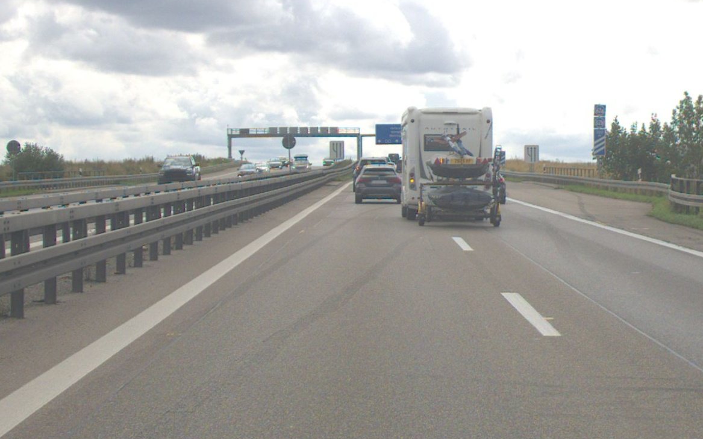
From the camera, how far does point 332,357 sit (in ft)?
52.3

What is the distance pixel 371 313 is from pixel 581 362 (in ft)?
16.6

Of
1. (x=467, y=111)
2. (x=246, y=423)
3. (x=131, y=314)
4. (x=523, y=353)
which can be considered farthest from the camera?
(x=467, y=111)

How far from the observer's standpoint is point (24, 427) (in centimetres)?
1189

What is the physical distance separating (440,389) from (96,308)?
8.09 m

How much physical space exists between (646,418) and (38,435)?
3.61 meters

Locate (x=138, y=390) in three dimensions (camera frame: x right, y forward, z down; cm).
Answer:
(-141, 1367, 112)

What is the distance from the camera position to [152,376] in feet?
48.2

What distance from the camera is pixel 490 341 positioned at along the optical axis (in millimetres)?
17413

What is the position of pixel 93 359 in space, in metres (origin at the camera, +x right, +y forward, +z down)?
(-1.97, 15.80, 1.06)

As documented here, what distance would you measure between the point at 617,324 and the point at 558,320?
0.75 metres

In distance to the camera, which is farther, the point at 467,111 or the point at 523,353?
the point at 467,111

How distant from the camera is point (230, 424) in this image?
12007 mm

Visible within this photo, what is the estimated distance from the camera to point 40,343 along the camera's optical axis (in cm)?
1717

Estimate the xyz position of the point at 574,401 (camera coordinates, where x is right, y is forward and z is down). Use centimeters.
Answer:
(142, 1312, 115)

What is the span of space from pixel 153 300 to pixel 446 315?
12.1ft

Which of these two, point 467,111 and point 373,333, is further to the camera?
point 467,111

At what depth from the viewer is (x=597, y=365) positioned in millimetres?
15572

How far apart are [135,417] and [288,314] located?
26.0ft

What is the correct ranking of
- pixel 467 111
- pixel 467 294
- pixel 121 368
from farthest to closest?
pixel 467 111, pixel 467 294, pixel 121 368

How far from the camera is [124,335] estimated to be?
17.8 meters

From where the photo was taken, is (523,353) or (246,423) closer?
(246,423)

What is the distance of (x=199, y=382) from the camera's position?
1411 centimetres
